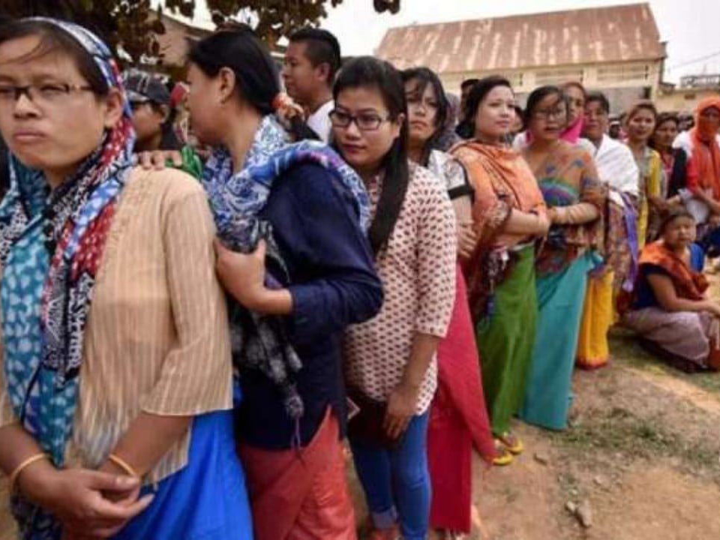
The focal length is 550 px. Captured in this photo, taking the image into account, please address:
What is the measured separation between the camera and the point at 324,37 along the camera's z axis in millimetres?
2730

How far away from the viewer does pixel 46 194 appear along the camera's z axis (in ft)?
3.58

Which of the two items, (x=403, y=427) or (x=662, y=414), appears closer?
(x=403, y=427)

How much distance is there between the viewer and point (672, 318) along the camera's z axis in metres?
4.05

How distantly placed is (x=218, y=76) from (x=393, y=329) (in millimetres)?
868

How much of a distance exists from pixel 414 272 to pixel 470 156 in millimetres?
982

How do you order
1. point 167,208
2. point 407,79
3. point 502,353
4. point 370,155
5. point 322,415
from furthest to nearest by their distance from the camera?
point 502,353 > point 407,79 > point 370,155 > point 322,415 > point 167,208

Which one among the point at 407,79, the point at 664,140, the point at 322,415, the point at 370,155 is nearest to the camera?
the point at 322,415

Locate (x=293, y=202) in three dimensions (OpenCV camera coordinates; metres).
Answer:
(-0.14, -0.14, 1.16)

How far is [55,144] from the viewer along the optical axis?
99 centimetres

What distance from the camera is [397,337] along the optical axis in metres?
1.70

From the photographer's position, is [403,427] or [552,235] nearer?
[403,427]

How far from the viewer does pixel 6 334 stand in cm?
106

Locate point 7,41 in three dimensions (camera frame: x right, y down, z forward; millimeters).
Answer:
(-600, -390, 968)

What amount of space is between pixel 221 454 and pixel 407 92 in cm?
153

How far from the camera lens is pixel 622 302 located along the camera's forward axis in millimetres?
4653

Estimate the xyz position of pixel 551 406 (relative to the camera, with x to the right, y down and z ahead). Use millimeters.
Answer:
(1119, 795, 3177)

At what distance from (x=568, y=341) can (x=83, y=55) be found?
109 inches

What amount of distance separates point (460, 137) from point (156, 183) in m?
2.46

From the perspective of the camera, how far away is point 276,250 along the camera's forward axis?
1162mm

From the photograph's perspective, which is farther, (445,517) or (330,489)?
(445,517)

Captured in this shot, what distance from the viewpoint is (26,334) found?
1.03 metres

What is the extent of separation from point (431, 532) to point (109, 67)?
2127mm
